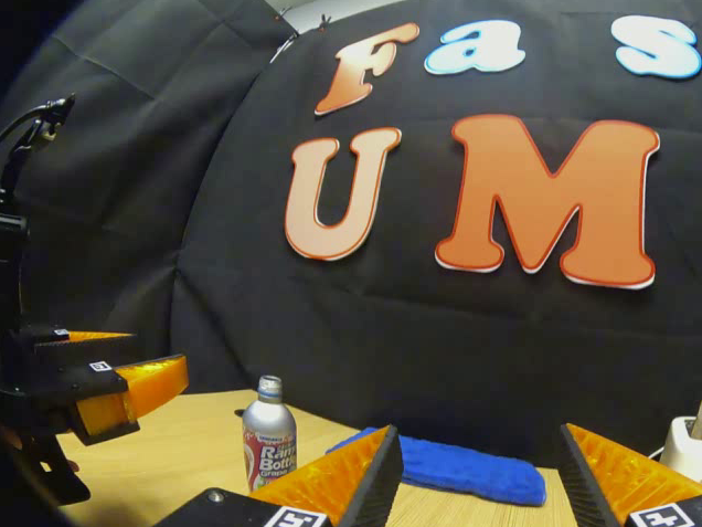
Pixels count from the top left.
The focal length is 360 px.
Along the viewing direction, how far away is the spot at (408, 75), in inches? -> 28.1
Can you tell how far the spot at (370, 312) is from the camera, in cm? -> 64.5
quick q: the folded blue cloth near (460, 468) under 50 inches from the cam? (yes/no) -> yes
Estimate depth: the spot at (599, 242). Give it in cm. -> 41.6
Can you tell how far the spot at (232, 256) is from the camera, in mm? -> 891
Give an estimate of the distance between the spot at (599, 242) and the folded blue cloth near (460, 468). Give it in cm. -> 46.8
